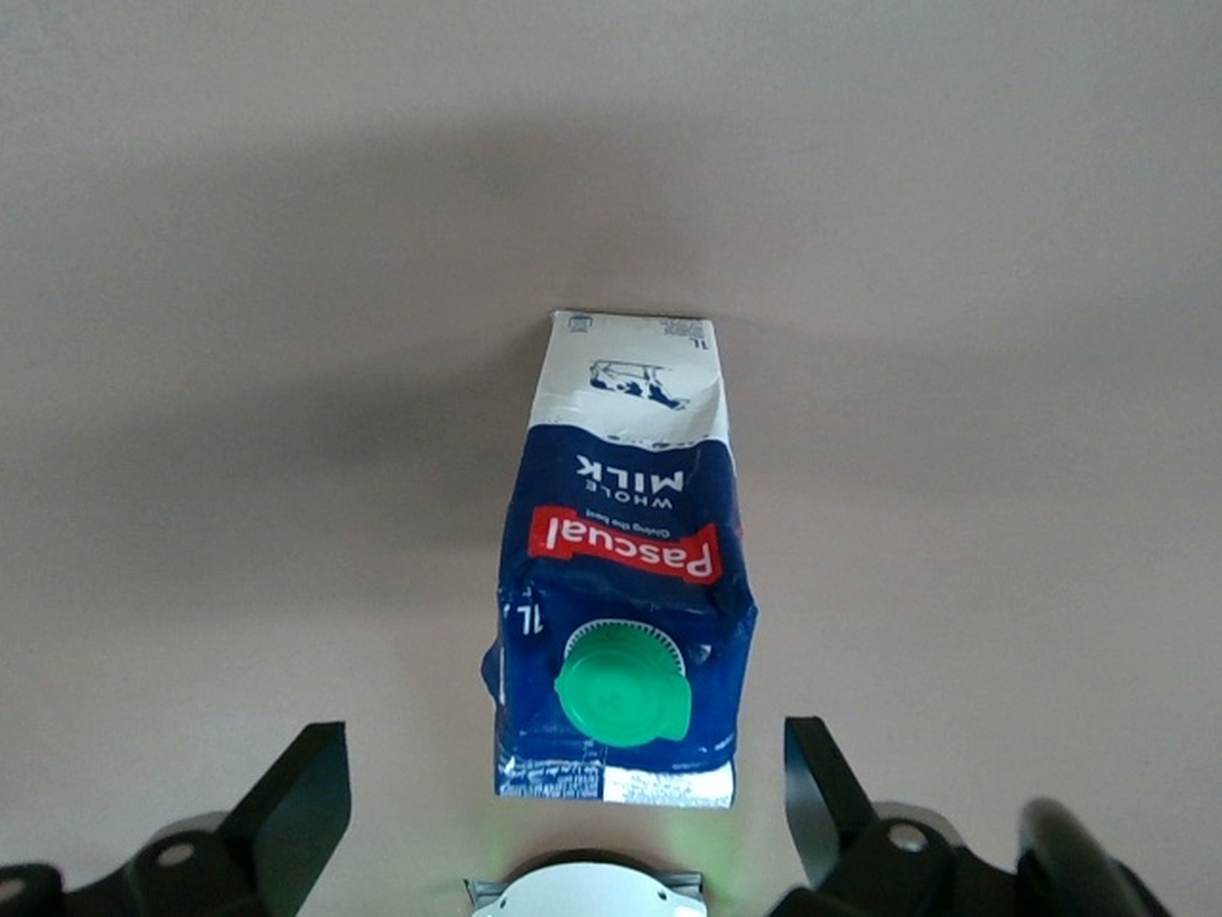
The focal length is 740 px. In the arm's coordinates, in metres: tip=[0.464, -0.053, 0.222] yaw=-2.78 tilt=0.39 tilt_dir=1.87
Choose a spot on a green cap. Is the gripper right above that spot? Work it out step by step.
Green cap: pixel (621, 686)
Spot straight below the gripper: (574, 644)
Offset right in the image: about 0.012 m
Offset up in the image: about -0.008 m
Image right, in the arm's axes = (cos(yaw), sin(yaw)) = (cos(-2.78), sin(-2.78)) = (-0.935, -0.354)
Image up, in the arm's axes = (-sin(yaw), cos(yaw)) = (0.354, -0.935)
Move = offset right * image right + offset up * image up = 0.012 * (-0.935, -0.354) + (-0.008) * (0.354, -0.935) = (-0.014, 0.003) m
Target = tip + move = (0.464, -0.053) + (-0.014, 0.003) = (0.450, -0.050) m
Distance to move = sqrt((-0.014)^2 + 0.003^2) = 0.014 m
Lined up (within 0.02 m)? 0.014 < 0.02, so yes
